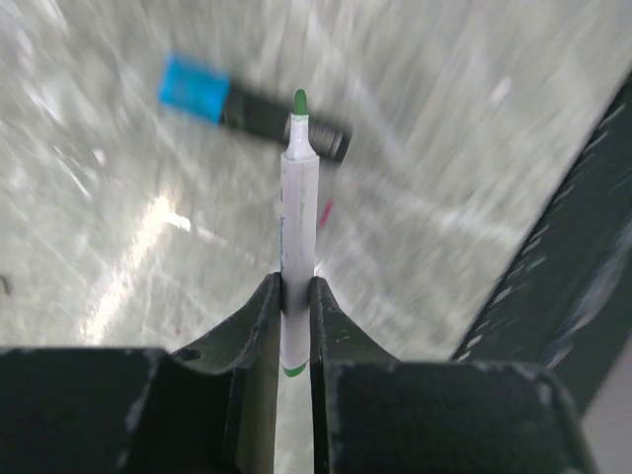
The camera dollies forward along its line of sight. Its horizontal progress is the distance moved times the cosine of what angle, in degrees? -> 77 deg
